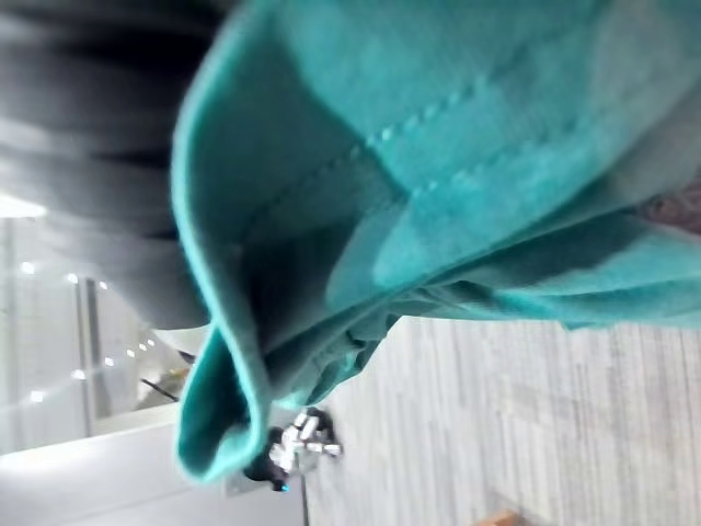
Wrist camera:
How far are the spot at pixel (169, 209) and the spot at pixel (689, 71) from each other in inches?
about 4.4 inches
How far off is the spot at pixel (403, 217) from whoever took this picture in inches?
about 2.3 inches
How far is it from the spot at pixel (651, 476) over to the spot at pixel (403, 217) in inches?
about 34.4 inches
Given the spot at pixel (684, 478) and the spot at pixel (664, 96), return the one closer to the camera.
the spot at pixel (664, 96)
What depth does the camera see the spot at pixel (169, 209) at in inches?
about 2.8 inches
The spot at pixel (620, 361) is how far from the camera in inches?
about 25.4 inches
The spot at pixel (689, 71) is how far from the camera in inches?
about 2.6 inches
